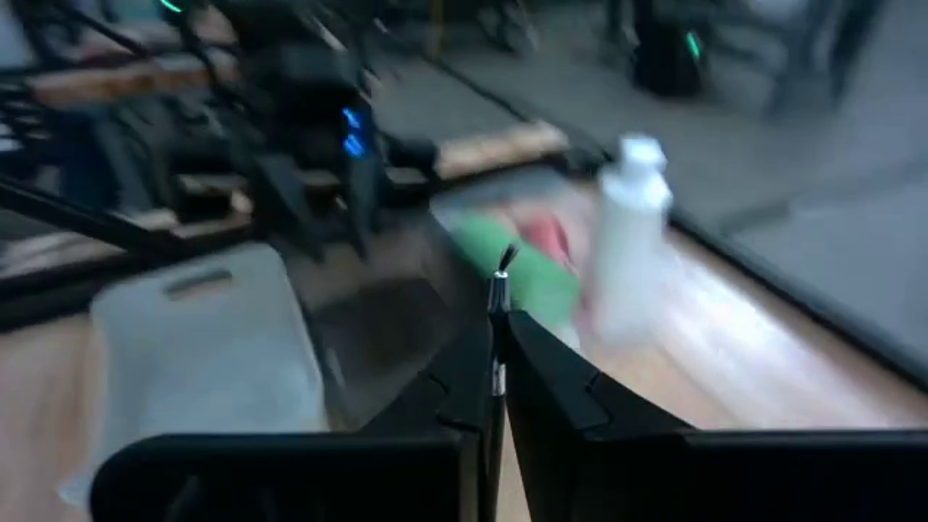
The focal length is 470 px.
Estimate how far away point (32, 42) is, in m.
1.255
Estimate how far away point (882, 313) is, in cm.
154.8
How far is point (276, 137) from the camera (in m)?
0.322
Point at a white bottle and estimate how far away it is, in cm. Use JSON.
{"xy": [635, 197], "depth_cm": 32.9}
